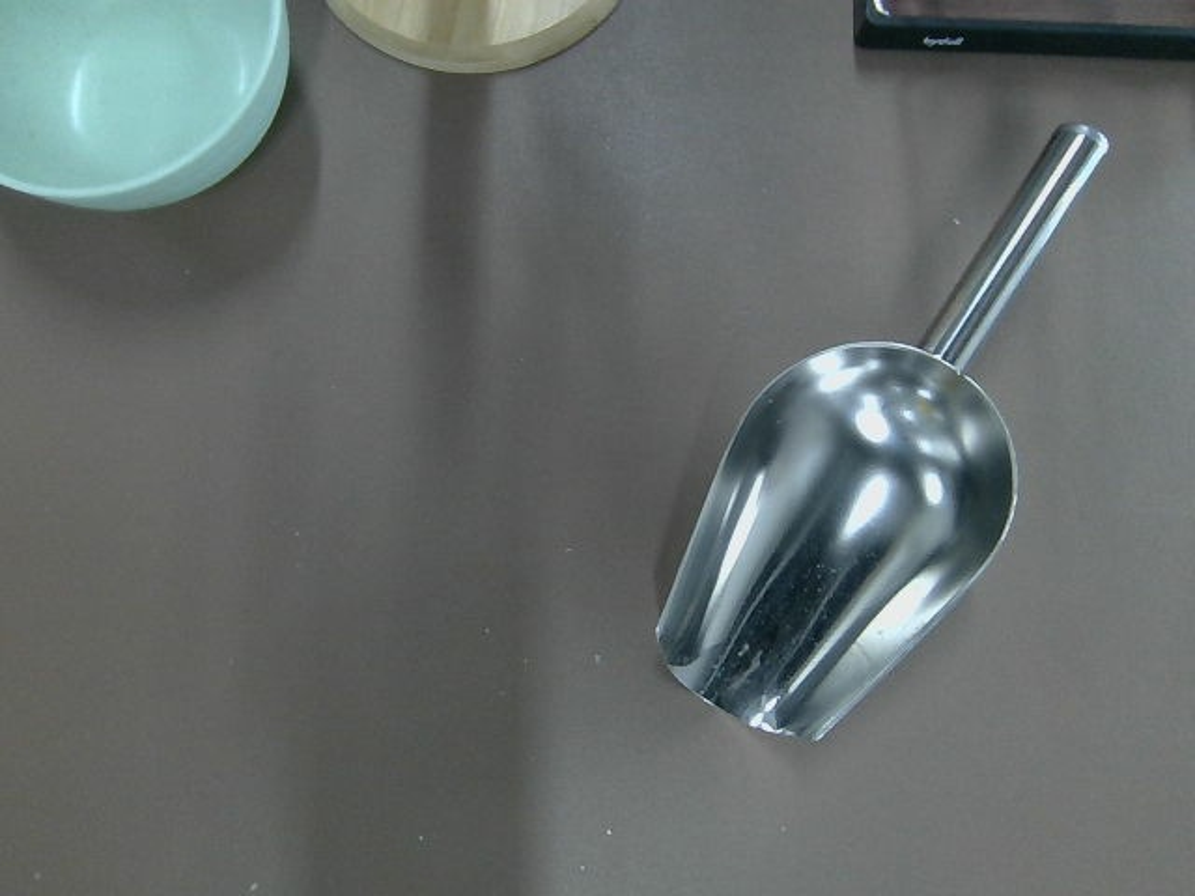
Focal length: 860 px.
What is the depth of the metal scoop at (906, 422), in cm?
29.8
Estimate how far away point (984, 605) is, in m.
0.329
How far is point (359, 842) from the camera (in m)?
0.322
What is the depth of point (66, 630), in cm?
33.2
